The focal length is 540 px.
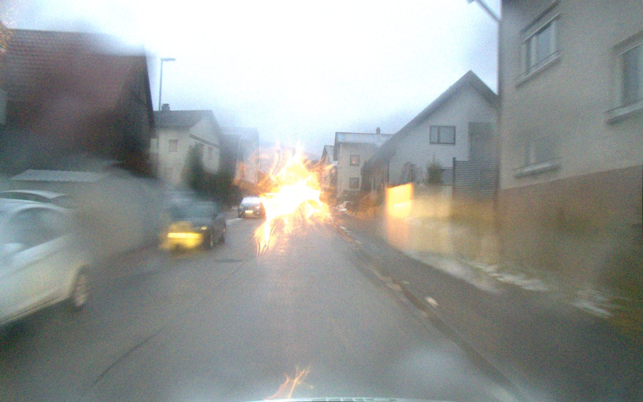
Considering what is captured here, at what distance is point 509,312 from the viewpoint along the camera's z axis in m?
6.80

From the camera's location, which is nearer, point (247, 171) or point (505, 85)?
point (505, 85)

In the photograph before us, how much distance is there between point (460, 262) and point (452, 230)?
8113 millimetres

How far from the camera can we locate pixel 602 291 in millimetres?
7734

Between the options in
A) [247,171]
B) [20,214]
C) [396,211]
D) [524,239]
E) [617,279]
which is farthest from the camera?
[247,171]

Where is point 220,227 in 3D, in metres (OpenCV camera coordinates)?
(-3.12, 0.85, 15.93)

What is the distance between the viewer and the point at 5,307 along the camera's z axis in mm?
5502

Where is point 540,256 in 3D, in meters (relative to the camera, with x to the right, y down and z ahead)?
(4.75, 1.24, 12.01)

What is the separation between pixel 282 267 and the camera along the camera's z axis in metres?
12.0

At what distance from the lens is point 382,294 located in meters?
8.64

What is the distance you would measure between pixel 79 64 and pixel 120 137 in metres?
3.34

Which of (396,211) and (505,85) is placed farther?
(396,211)

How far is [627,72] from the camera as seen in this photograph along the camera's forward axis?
35.6 feet

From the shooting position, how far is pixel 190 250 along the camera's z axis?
614 inches

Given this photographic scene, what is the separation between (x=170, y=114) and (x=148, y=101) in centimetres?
2760

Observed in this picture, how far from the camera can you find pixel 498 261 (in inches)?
448

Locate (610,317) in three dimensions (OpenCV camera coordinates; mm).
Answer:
(3377, 1360, 6437)

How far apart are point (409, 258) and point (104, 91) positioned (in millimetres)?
13783

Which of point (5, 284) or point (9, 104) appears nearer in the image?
point (5, 284)

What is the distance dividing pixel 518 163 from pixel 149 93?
57.5 feet

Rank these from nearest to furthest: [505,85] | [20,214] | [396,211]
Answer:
[20,214], [505,85], [396,211]

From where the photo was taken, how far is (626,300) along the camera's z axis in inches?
274

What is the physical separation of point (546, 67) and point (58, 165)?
16.8m
